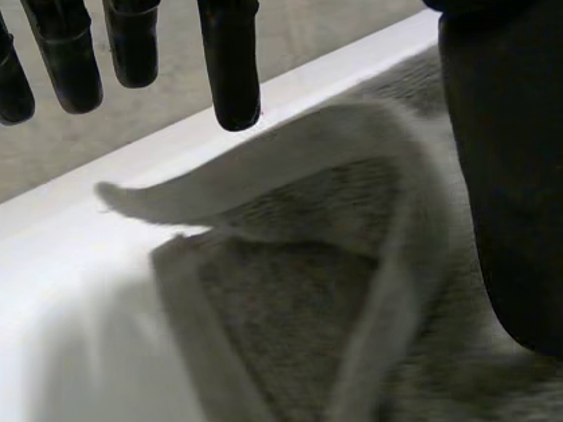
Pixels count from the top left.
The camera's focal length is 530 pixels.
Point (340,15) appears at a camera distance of 64.8 cm.
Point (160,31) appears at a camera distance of 55.9 cm.
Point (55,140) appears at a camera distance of 53.6 cm.
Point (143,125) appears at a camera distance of 57.2 cm.
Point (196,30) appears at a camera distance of 57.5 cm.
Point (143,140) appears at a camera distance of 56.3 cm.
